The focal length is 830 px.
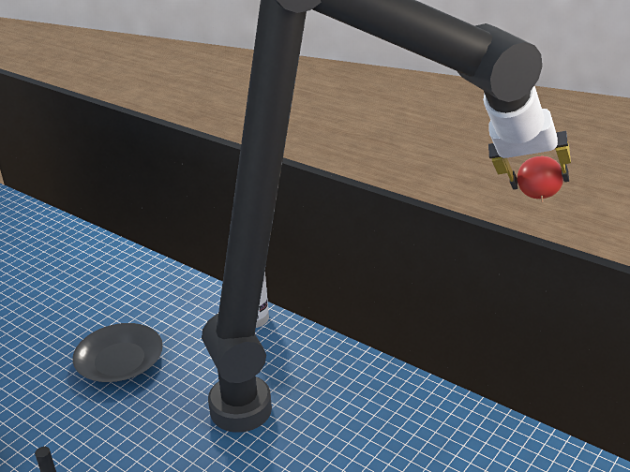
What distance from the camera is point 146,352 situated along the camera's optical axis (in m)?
1.293

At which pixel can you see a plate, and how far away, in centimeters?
[117, 352], 129.9 centimeters

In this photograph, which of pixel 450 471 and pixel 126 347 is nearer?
pixel 450 471

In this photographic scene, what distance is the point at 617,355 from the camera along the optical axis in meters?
1.341

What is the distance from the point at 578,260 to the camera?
1.302 meters

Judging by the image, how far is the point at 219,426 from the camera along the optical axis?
115.4 cm

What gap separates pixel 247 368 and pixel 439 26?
50.3 cm

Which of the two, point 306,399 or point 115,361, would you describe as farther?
point 115,361

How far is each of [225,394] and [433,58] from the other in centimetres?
53.5

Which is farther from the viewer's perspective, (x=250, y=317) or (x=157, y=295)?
(x=157, y=295)

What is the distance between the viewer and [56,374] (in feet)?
4.157

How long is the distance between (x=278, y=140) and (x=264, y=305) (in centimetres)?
43.7

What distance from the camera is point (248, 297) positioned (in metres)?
1.057

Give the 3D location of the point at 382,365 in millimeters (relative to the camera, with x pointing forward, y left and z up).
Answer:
(1259, -102, -197)

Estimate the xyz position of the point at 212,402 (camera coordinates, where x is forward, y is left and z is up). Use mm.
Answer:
(1155, 144, -234)

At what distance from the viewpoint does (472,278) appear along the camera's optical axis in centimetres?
145.0

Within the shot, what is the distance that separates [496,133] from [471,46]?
18.9 cm

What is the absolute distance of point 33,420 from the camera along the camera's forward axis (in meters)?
1.184
